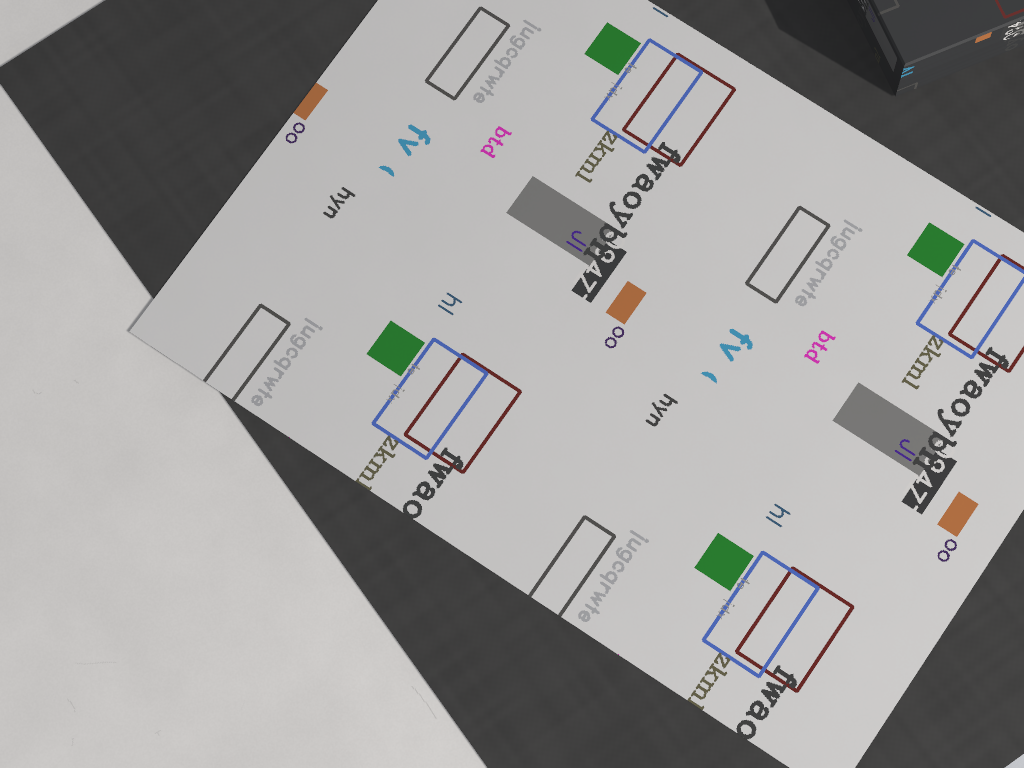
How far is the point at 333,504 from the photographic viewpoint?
111.6 centimetres

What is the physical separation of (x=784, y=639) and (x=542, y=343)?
0.136 metres

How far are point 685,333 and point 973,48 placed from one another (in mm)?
146

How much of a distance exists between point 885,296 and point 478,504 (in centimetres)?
16.4

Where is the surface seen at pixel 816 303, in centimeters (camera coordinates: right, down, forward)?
(10.8, -2.9, 113.7)

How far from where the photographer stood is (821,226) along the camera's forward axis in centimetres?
114.6

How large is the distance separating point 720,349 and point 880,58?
0.408 feet

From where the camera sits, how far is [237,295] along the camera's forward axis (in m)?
1.139

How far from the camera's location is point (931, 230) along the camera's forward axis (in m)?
1.145

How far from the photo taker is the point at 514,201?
1.149 meters

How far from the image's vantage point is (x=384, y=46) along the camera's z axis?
116.7 cm

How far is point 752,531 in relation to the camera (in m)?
1.112

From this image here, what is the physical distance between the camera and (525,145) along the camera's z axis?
1.155 metres

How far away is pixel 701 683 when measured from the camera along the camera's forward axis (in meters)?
1.097

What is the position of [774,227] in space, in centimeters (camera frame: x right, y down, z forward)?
(9.4, -5.6, 114.6)

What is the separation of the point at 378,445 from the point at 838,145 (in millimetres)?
200

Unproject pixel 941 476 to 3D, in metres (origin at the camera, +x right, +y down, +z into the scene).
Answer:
(0.150, 0.032, 1.118)

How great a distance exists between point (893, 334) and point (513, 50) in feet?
0.569
